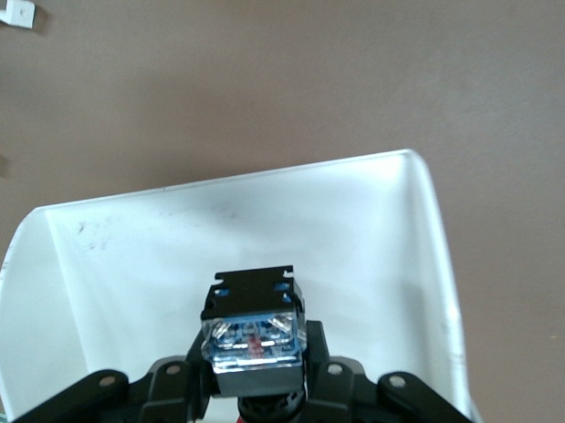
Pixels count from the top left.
how far is the spot at (96, 320) from the spot at (255, 336) in real life
(in inches) Just the number. -> 7.6
Camera distance of the spot at (255, 336)? (in inches) Just the number. -> 4.9
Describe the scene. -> A black gripper holds a small device with a clear, bluish see-through section and a dark top. It is above an open plastic bin, which sits on a plain brownish surface. A small pale piece is partly visible in the top left corner.
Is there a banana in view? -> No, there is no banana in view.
i need the depth for the spot at (507, 197)
(in inches) Just the number. -> 12.6
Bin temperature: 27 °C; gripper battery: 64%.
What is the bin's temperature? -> 27 °C
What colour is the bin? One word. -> White
